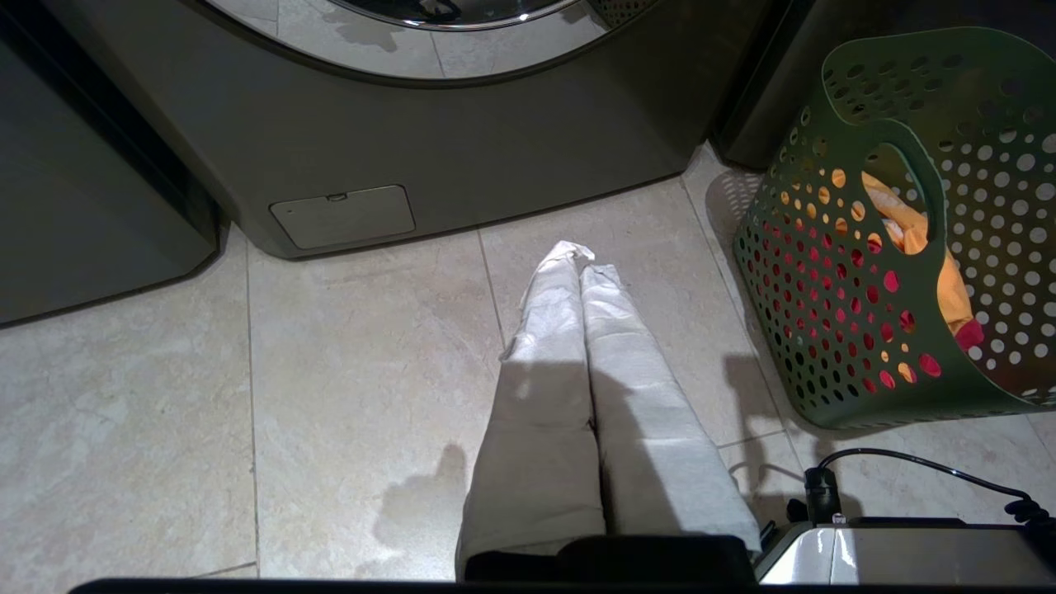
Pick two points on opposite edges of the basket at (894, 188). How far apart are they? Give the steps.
True size ~ 40.4 cm
Edge pixels: (894, 36), (894, 424)
Size in the image = 424 - 36 = 388 px
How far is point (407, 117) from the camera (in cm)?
55.1
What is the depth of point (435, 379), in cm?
70.3
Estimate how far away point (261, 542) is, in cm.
61.7
